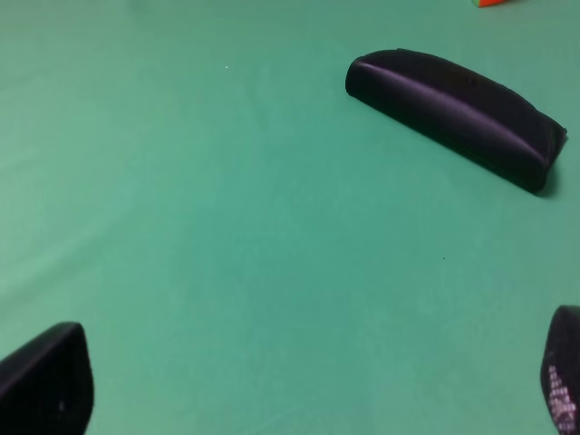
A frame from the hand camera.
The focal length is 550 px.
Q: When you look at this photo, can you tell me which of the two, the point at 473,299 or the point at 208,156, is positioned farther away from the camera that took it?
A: the point at 208,156
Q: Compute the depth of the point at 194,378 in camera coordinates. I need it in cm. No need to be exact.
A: around 35 cm
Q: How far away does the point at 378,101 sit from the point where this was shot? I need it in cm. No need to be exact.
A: around 46 cm
